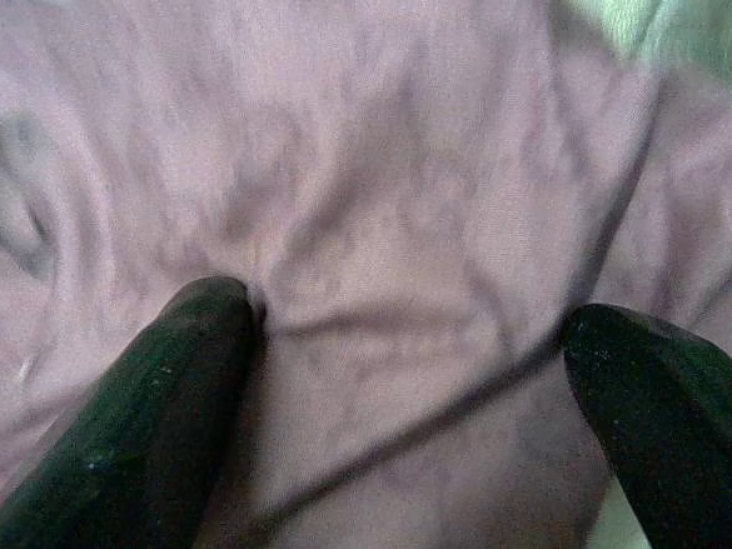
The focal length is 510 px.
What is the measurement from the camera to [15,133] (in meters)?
0.120

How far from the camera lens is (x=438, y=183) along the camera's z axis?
0.100 metres

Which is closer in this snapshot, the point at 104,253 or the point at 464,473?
the point at 464,473

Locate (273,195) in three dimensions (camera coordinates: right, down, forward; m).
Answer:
(-0.018, -0.016, 0.102)

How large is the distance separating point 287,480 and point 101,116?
0.291 ft

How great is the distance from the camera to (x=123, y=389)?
0.064 m

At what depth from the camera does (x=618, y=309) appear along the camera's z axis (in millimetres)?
87

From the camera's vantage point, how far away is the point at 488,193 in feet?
0.327

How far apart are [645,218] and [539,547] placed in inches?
2.65

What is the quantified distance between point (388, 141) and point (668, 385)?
6.4cm

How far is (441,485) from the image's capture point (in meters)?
0.089

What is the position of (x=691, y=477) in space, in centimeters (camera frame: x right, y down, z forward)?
(4.3, 2.7, 6.6)

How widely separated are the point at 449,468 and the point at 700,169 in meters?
0.082

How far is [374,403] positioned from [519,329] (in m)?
0.030

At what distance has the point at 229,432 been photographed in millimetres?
87

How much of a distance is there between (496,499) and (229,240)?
71mm

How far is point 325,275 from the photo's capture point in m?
0.097

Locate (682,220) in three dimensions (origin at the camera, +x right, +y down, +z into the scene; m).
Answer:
(0.065, -0.011, 0.103)

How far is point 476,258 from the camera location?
9.5 centimetres
